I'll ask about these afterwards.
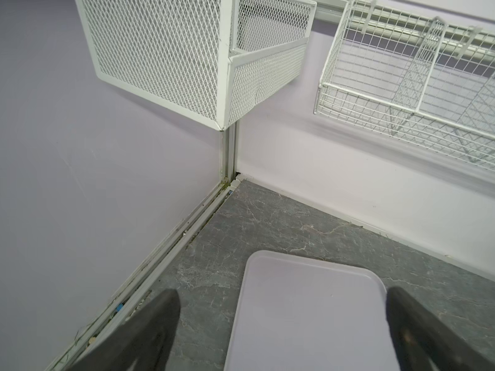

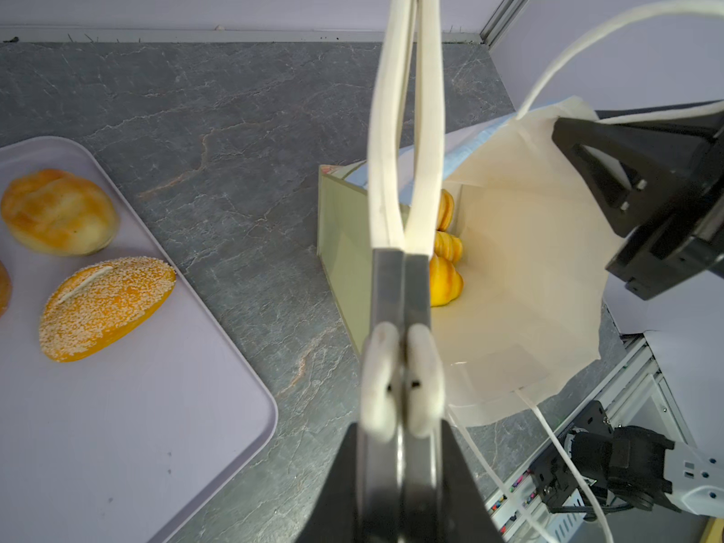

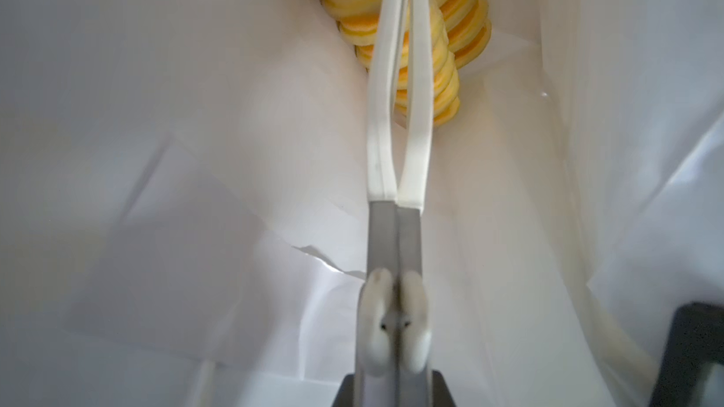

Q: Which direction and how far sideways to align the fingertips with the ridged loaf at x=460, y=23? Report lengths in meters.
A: right by 0.06
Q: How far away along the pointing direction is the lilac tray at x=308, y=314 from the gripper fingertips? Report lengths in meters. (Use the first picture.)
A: 0.16
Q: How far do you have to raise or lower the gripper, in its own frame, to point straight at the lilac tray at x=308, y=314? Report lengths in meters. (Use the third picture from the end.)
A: down by 0.25
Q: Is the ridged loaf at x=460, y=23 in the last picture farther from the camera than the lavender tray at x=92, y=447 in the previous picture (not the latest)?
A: No.
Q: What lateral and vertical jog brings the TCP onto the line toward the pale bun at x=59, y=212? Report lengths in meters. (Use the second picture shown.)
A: left by 0.30 and up by 0.01
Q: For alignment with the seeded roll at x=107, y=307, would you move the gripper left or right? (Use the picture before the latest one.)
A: left
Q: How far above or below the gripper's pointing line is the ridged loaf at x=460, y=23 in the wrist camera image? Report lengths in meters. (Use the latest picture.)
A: up by 0.11
